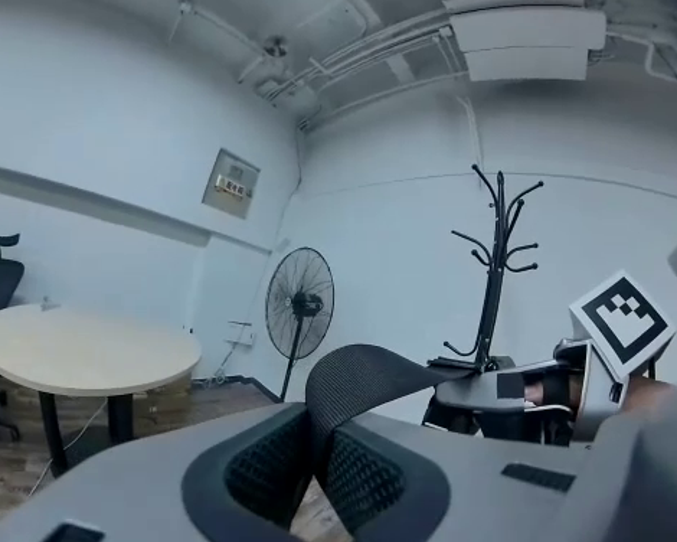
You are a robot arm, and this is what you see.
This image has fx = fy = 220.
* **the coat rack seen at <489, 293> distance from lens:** 0.76 meters.
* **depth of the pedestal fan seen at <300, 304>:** 1.61 meters.
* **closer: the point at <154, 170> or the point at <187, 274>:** The point at <154, 170>.
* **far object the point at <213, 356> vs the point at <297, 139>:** The point at <297, 139>.
